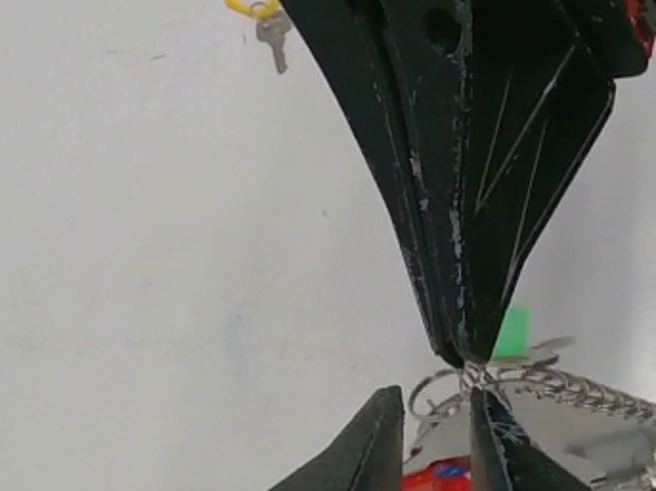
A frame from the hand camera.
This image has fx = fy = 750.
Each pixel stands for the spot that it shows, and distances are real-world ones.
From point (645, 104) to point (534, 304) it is 13 cm.
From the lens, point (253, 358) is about 42 cm away.
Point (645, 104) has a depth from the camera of 40 cm.
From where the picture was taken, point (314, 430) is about 38 cm away.
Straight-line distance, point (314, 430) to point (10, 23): 44 cm.
